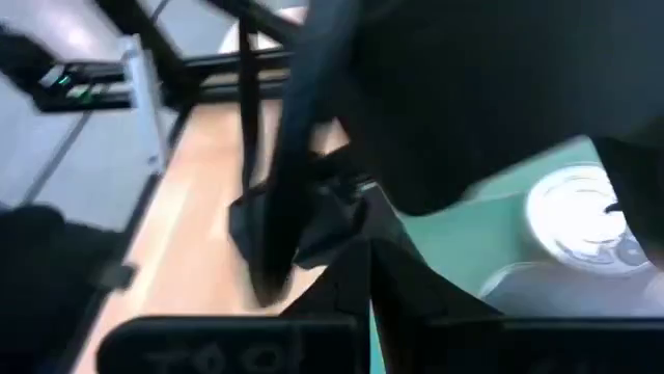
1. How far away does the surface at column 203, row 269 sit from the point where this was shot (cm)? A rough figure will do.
31 centimetres.
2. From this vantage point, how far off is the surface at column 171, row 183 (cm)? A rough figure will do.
38 centimetres.
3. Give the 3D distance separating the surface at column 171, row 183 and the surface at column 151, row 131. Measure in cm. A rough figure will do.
6 centimetres.
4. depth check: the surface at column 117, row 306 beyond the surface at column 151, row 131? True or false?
False.
